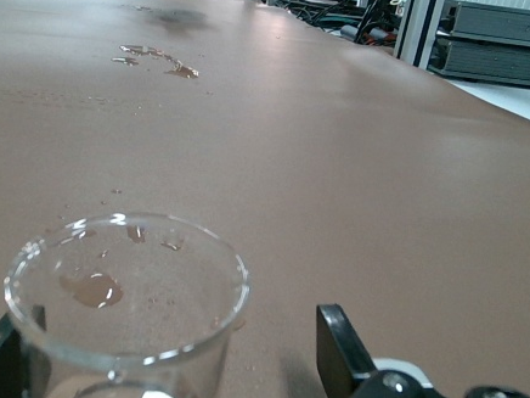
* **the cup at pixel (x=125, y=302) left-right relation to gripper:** left
